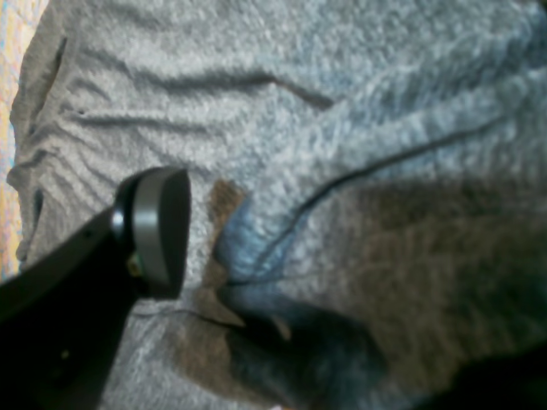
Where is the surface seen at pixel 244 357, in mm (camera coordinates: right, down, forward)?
(-11, 55, 112)

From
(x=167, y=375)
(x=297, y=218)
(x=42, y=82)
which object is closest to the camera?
(x=297, y=218)

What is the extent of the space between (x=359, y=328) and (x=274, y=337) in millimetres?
33

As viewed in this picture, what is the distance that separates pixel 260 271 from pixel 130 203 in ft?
0.166

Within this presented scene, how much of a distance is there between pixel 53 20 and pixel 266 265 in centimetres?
38.4

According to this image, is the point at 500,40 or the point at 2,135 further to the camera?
the point at 2,135

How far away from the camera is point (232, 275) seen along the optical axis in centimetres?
11.6

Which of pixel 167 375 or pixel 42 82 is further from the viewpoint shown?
pixel 42 82

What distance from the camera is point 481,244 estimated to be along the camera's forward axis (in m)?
0.073

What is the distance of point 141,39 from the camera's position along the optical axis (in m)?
0.194

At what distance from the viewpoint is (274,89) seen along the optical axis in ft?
0.422

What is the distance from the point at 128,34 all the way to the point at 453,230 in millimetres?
224

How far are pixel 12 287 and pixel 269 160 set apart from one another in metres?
0.094

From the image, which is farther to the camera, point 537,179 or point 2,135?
point 2,135

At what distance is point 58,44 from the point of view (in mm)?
319

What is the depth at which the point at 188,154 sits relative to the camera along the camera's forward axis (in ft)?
0.532

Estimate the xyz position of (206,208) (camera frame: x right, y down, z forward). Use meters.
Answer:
(-0.034, 0.002, 0.154)

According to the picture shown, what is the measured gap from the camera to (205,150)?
153mm

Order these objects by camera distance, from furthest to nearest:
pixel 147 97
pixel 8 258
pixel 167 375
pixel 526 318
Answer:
pixel 8 258, pixel 147 97, pixel 167 375, pixel 526 318

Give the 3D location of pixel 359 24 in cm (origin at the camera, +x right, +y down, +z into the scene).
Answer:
(2.8, -5.9, 10.6)

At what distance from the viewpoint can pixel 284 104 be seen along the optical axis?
126 mm

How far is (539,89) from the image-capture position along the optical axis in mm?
75
